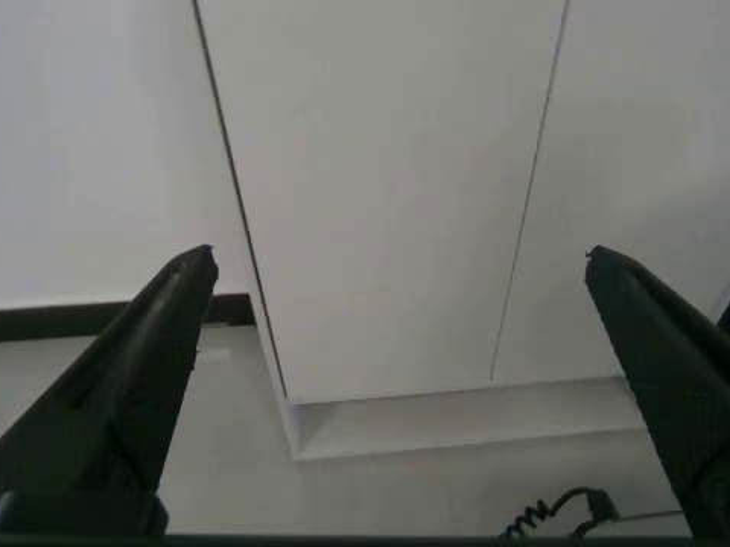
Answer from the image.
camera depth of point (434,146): 0.303 m
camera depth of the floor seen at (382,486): 0.479 m
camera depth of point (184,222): 0.536 m
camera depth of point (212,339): 0.620 m
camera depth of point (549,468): 0.489 m
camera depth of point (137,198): 0.514 m
